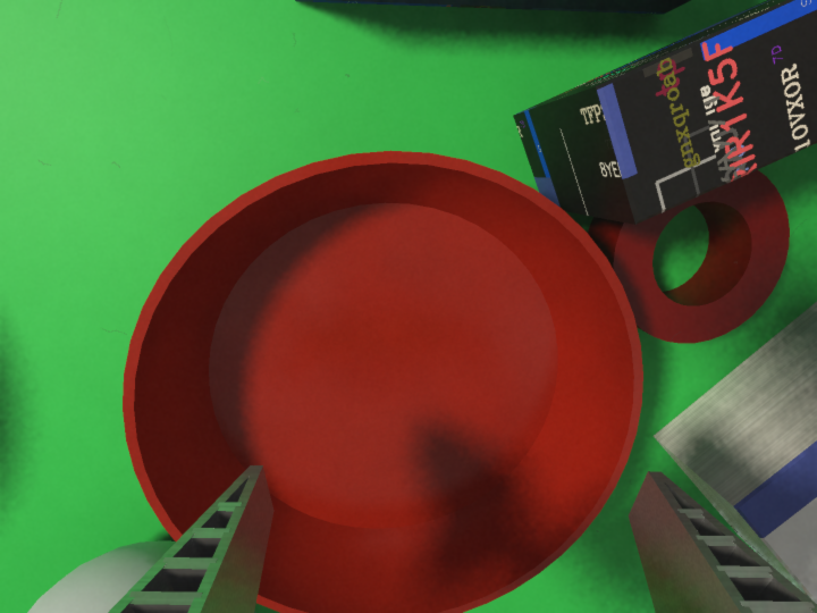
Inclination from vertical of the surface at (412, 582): 20°
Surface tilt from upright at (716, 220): 0°
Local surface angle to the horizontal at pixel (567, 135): 90°
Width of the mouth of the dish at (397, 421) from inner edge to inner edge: 13.6 centimetres
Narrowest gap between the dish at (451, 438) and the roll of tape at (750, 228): 0.8 centimetres
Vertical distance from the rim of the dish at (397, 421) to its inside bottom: 2.8 centimetres
